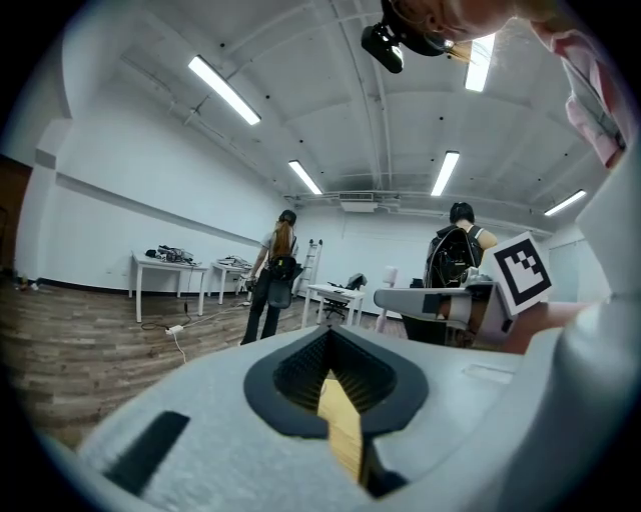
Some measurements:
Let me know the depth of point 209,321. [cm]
About 171.8 centimetres
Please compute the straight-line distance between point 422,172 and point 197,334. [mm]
About 4672 millimetres
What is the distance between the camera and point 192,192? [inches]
About 82.5 inches
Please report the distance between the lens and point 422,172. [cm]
About 267.1 centimetres
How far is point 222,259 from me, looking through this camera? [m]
About 2.832 metres
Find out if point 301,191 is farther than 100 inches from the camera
Yes
